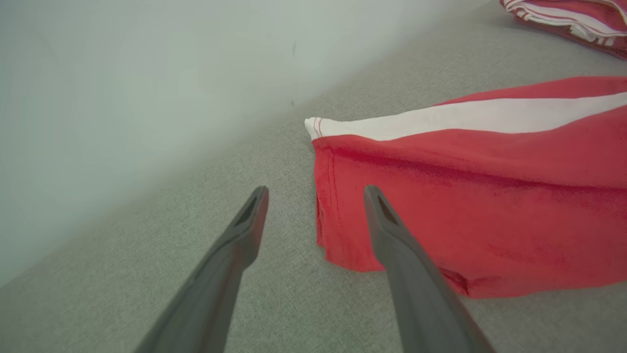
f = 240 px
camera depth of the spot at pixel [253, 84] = 38.6 centimeters
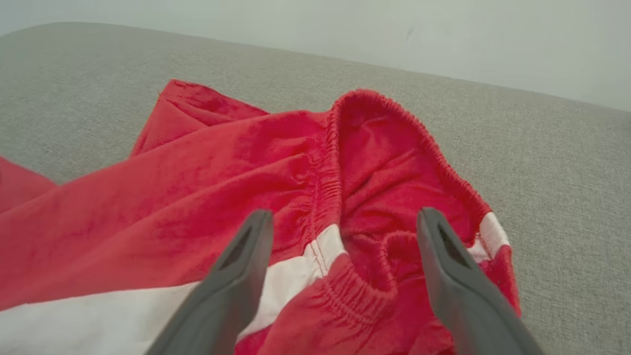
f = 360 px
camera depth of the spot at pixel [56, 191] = 18.8 centimeters
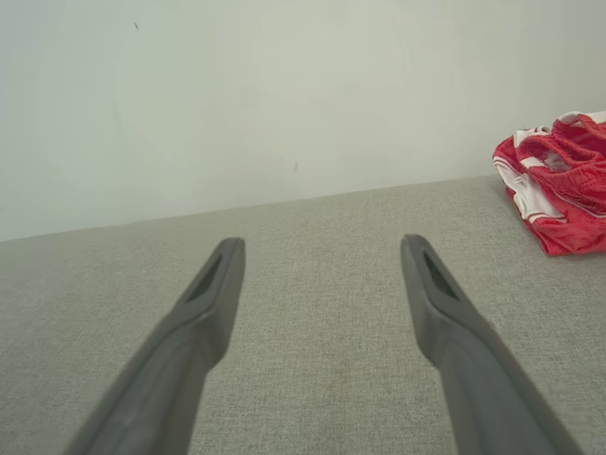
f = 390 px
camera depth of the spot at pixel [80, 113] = 66.6 centimeters
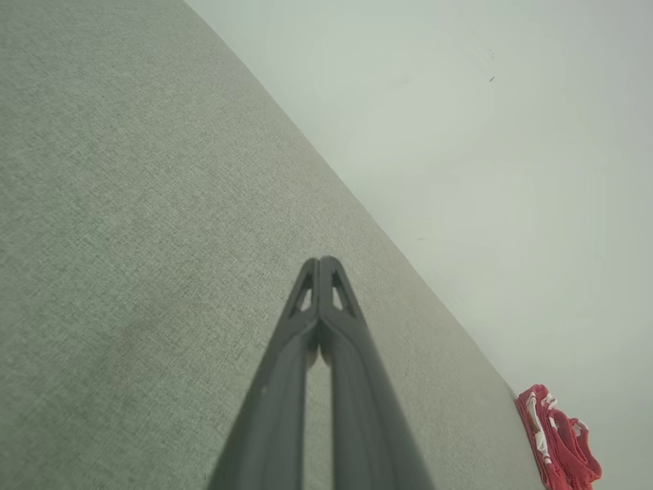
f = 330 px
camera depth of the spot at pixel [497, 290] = 72.3 centimeters
